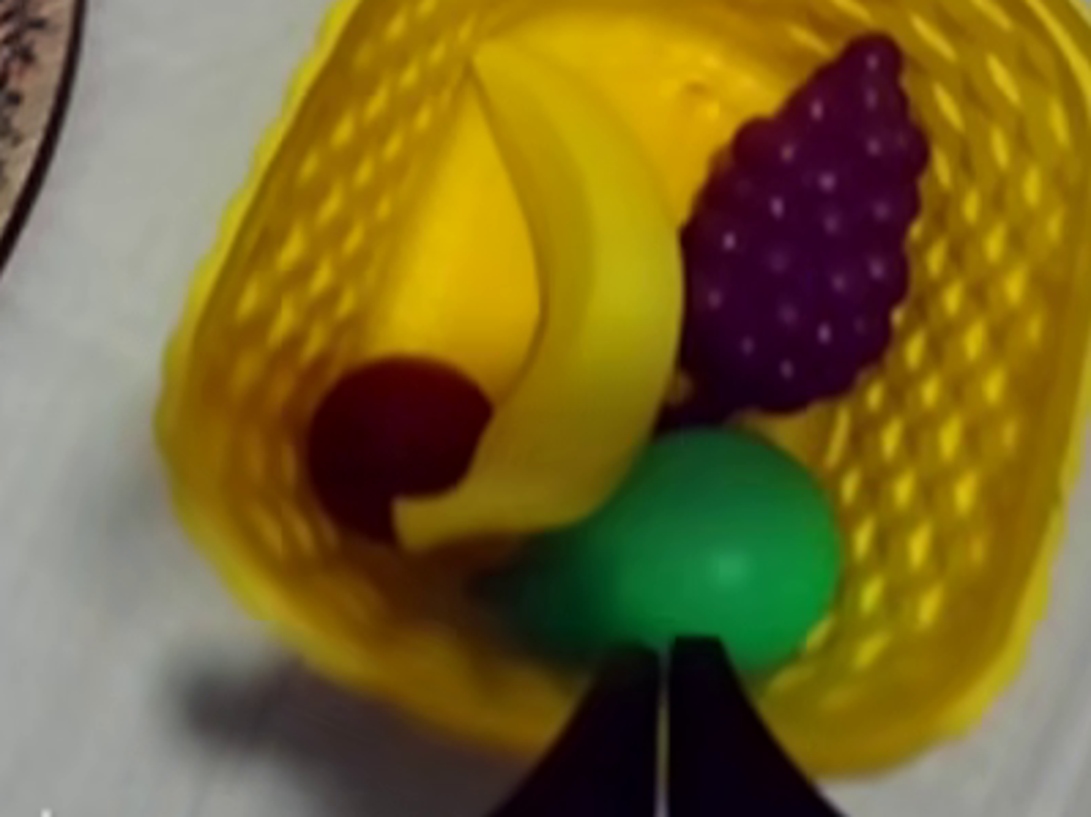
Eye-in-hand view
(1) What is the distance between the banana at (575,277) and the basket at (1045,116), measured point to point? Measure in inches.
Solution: Just about 5.1 in.
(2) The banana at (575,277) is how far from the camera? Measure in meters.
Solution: Estimated at 0.265 m.
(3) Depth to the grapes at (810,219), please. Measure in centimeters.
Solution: 26.7 cm or so.
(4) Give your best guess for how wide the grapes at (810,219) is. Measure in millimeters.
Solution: Just about 57 mm.
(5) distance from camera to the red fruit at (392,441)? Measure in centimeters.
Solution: It's roughly 23.6 cm from the lens.
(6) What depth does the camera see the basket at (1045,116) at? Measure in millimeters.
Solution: About 259 mm.
